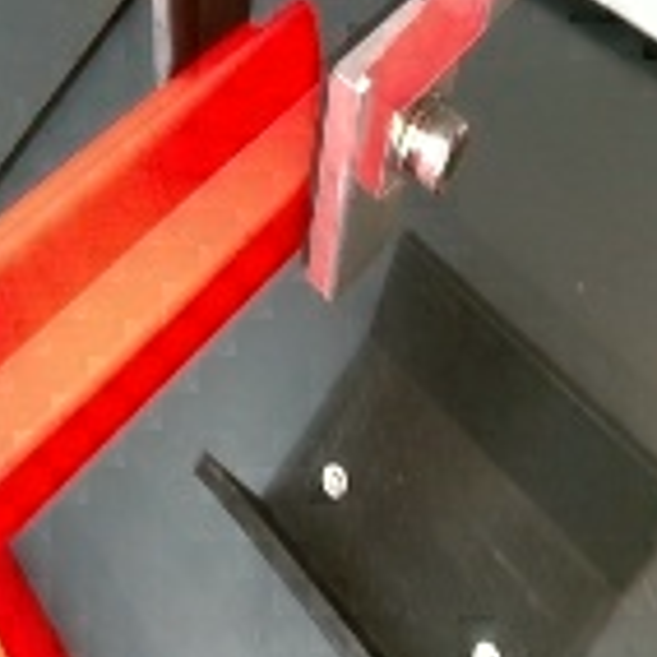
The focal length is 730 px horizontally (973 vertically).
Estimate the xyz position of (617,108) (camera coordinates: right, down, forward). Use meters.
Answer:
(0.122, -0.071, 0.329)

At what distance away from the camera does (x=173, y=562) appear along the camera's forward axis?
12.35 inches

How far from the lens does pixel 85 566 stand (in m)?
0.320

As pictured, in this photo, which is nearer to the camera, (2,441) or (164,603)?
(2,441)

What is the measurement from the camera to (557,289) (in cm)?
31.4

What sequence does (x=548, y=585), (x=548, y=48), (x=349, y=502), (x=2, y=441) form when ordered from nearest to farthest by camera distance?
(x=2, y=441), (x=548, y=585), (x=349, y=502), (x=548, y=48)

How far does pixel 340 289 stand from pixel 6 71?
11.95 inches

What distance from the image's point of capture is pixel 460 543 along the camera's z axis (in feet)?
0.946

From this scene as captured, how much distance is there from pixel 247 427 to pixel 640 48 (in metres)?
0.211

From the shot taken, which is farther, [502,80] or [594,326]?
[502,80]

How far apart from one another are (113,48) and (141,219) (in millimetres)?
300

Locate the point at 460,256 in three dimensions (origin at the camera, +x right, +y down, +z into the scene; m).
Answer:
(0.056, -0.023, 0.325)

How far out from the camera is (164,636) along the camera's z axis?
1.004ft

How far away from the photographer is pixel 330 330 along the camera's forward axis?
0.327m

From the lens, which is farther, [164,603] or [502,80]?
[502,80]

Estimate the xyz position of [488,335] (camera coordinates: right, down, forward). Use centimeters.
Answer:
(5.8, 0.2, 27.9)

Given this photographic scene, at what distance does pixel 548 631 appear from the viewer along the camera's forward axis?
0.903 feet

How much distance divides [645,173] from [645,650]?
14.2 centimetres

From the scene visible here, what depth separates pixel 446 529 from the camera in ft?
0.953

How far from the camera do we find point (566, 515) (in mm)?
280

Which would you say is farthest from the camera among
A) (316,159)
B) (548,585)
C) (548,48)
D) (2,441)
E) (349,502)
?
(548,48)

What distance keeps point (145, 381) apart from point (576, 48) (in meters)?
0.280
